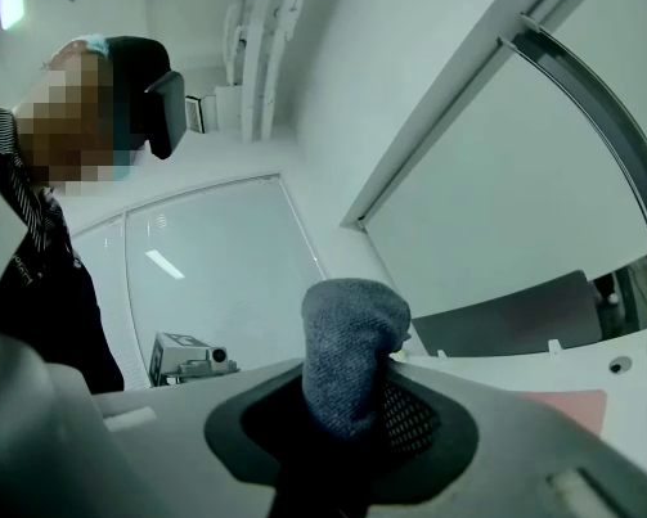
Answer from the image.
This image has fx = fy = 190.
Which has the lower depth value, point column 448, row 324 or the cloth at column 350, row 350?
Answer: cloth at column 350, row 350
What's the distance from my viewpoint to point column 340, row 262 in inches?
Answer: 48.9
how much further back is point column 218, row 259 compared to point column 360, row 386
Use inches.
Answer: 39.5
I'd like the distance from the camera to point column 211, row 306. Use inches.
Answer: 38.4
